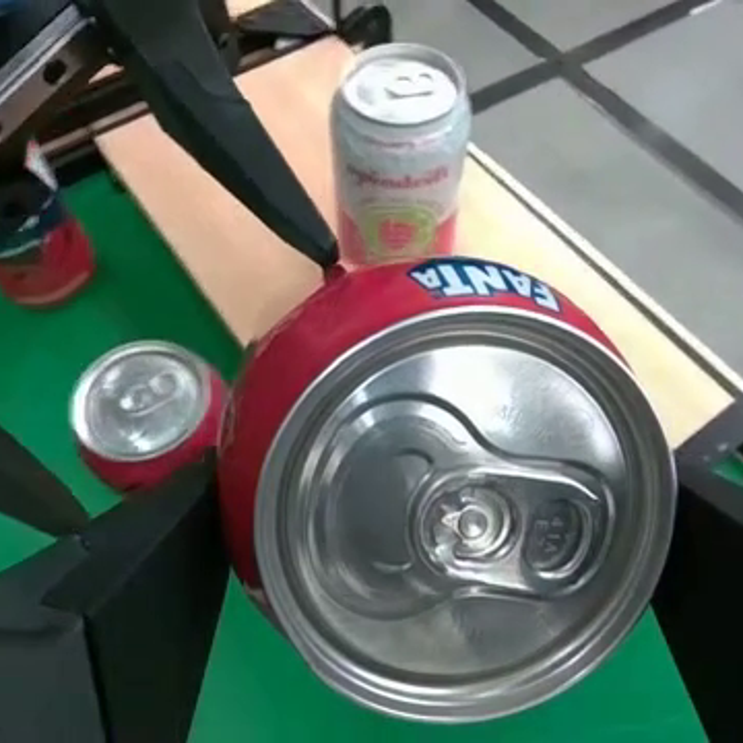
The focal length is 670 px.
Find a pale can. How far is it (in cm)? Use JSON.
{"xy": [401, 114], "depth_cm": 29.1}
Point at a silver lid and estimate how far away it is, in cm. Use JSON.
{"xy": [465, 488], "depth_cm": 8.2}
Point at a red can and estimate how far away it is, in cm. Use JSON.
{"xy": [21, 234], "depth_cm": 37.8}
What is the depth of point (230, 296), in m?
0.393
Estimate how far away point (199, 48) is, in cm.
14.1
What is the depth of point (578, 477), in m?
0.084
